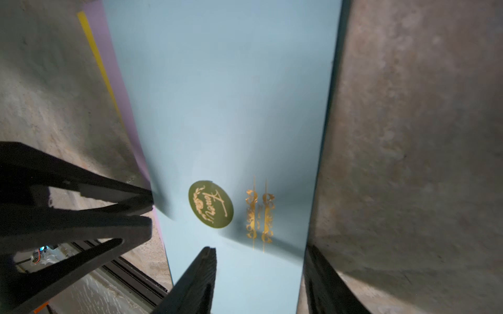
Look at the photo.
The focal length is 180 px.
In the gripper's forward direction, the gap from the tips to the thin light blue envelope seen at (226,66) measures 2 cm.
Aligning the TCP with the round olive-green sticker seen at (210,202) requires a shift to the left.
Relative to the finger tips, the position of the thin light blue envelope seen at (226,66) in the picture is higher.
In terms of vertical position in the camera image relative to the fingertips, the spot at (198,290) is further down.
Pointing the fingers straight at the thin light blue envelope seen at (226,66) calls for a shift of 1 cm to the left and 9 cm up.
